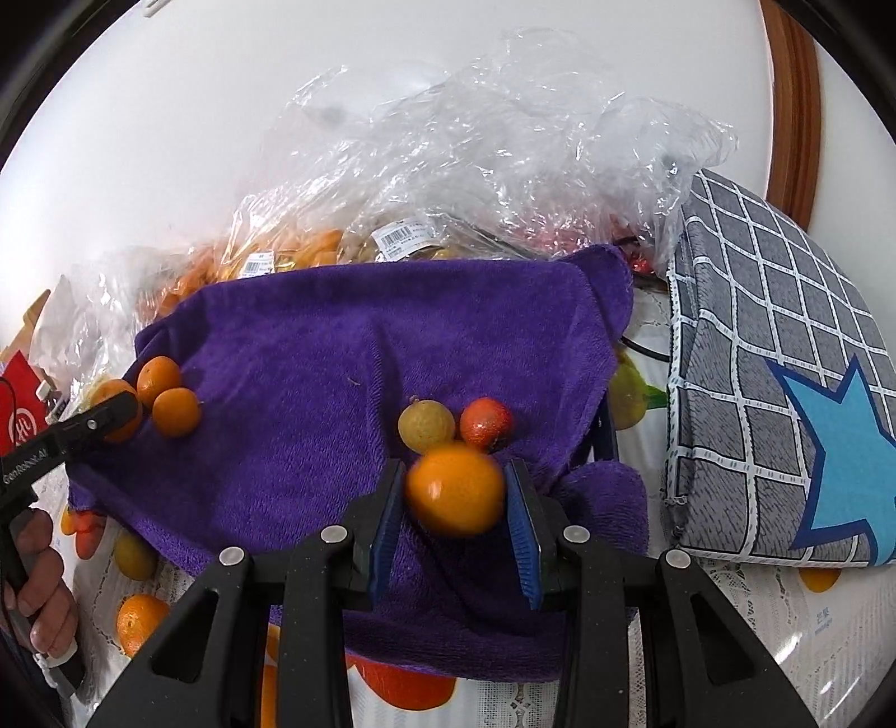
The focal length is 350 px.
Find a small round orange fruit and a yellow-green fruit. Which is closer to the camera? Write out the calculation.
Small round orange fruit: at (455, 486), depth: about 10.1 cm
Yellow-green fruit: at (424, 423), depth: about 14.2 cm
Comparison: 10.1 < 14.2
Closer to the camera: small round orange fruit
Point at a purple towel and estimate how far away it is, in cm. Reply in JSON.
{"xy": [303, 367], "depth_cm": 20.4}
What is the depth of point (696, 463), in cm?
11.0
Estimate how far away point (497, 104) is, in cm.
19.0
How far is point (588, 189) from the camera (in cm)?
20.0
